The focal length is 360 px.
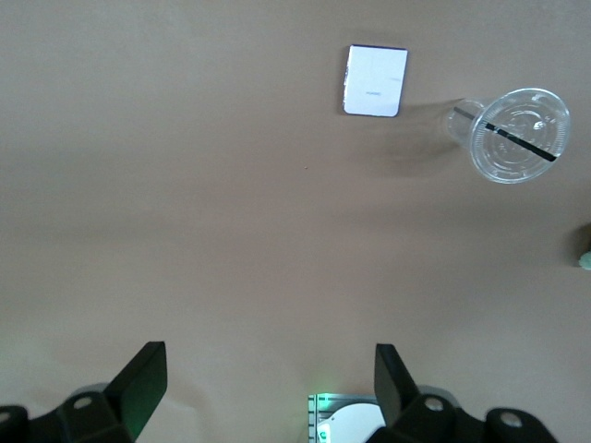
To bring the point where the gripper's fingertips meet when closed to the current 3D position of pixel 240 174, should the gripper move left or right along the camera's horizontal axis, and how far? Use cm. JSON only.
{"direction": "left", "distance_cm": 7.6}

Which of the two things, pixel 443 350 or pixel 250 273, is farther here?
pixel 443 350

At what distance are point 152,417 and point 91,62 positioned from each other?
0.697m

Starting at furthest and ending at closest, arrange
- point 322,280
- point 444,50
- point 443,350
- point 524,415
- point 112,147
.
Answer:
point 443,350, point 322,280, point 112,147, point 444,50, point 524,415

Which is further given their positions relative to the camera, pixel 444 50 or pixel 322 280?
pixel 322 280

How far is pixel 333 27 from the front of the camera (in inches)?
18.24

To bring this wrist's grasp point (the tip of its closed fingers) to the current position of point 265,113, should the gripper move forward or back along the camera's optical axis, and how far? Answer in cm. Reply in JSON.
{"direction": "forward", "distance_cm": 34.5}

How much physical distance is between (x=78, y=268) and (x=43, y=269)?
64mm

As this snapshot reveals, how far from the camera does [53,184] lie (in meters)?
0.563

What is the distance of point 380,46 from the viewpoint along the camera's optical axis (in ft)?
1.537

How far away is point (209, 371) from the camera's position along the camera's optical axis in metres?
0.703

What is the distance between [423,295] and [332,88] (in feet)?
1.227

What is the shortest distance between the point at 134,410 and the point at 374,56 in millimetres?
472

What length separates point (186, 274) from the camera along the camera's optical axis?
61.8 centimetres

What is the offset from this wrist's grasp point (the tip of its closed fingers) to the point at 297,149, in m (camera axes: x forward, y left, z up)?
(0.363, -0.011, 0.167)

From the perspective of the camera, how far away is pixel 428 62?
47.4 cm

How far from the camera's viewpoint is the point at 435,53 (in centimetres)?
47.0

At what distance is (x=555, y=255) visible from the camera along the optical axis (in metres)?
0.572

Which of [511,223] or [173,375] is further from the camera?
[173,375]

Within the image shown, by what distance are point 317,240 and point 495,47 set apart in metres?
0.364

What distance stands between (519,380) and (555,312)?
0.160 metres

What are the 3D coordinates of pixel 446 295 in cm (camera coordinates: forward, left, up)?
(61.1, -25.5, -12.5)

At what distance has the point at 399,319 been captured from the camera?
634mm

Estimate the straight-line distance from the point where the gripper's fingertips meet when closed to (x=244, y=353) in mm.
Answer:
558

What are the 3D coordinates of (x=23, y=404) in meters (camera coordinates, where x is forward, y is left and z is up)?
(0.762, 0.589, -0.391)

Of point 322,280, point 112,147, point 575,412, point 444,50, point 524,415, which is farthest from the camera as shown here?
point 575,412

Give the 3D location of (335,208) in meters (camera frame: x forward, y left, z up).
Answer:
(0.559, -0.059, 0.023)
